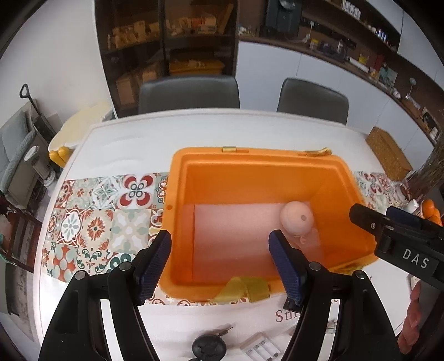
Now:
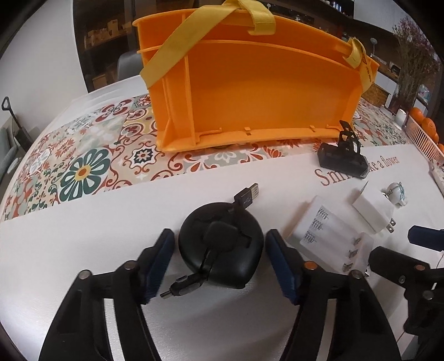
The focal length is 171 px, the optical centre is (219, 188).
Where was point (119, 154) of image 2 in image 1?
hidden
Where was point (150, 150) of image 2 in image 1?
hidden
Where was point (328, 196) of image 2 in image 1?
[275, 329]
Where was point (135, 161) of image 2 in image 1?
hidden
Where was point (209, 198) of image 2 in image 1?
[208, 324]
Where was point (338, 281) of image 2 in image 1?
on the gripper
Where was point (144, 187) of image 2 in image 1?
[172, 309]
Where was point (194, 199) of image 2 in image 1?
[200, 323]
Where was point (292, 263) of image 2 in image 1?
on the gripper
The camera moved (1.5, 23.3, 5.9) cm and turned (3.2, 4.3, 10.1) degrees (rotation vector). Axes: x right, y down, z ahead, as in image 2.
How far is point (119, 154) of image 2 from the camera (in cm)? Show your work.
In image 1: hidden, so can't triangulate
Estimated depth ≈ 18.9 cm
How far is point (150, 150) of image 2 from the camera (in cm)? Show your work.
In image 1: hidden, so can't triangulate
Estimated depth ≈ 19.0 cm
